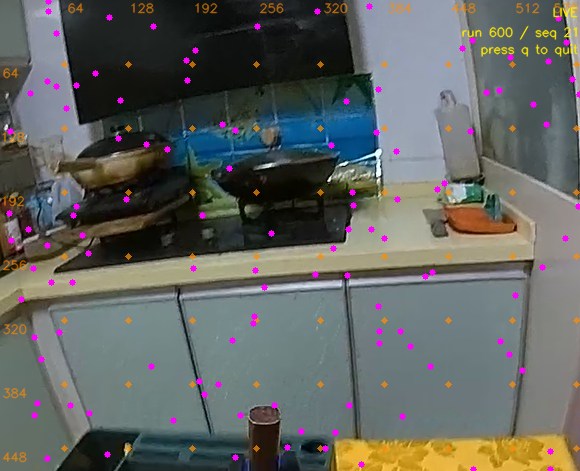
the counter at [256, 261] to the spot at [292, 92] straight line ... 668 mm
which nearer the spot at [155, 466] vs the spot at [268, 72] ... The spot at [155, 466]
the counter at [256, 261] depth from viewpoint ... 1007 mm
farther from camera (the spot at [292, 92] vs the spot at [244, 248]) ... The spot at [292, 92]
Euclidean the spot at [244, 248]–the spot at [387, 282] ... 326 mm
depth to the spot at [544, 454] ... 473 mm
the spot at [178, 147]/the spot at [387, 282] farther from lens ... The spot at [178, 147]
